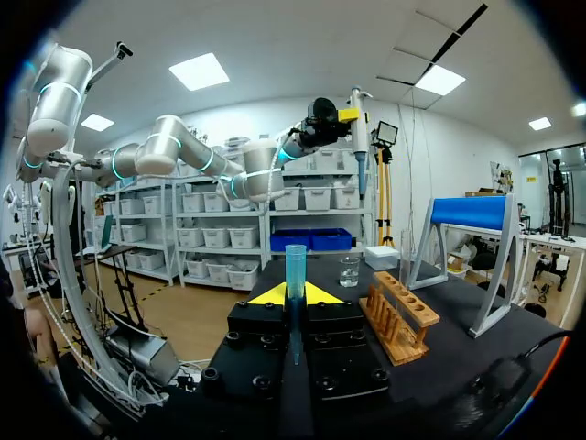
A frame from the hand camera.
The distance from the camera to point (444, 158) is two hundred forty-six centimetres.
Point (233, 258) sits two hundred thirty-five centimetres from the camera.
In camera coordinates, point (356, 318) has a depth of eight centimetres.
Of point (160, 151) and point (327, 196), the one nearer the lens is point (160, 151).
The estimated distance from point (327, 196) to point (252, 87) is one hundred eighty-three centimetres.
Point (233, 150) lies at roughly two hundred one centimetres from the camera.
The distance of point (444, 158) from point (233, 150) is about three hundred twenty-five centimetres.
